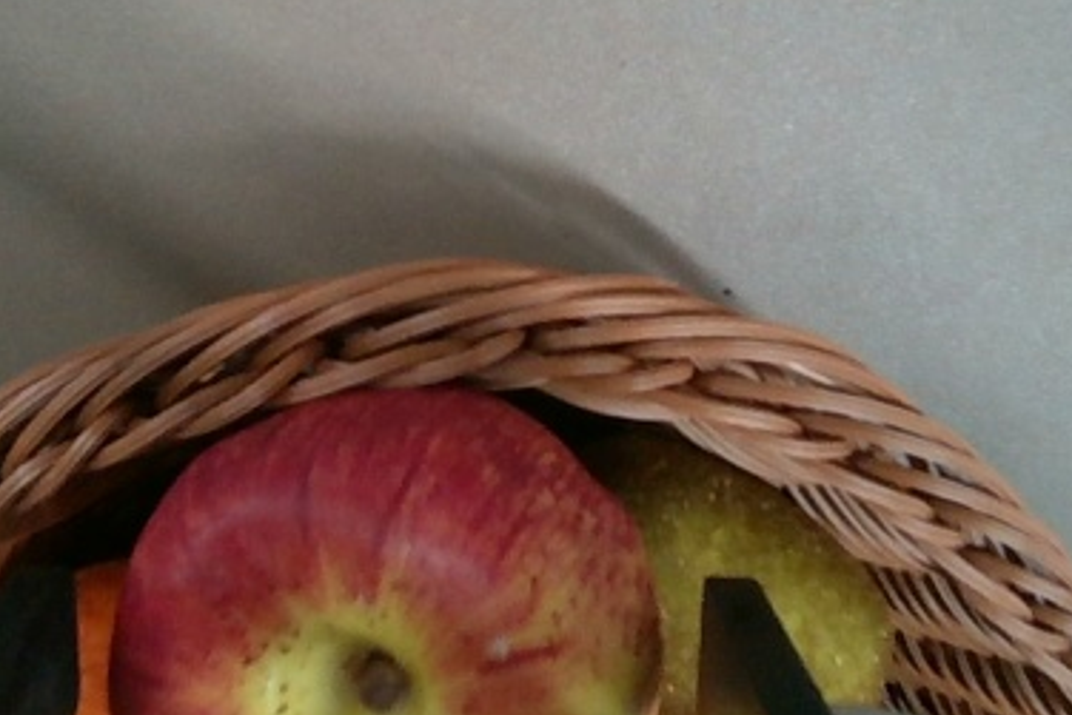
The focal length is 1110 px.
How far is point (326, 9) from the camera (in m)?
0.205
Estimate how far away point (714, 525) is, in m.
0.180
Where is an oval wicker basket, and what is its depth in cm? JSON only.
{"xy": [1010, 653], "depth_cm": 18.7}
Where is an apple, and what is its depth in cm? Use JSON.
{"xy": [383, 670], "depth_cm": 13.4}
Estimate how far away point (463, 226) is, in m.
0.219
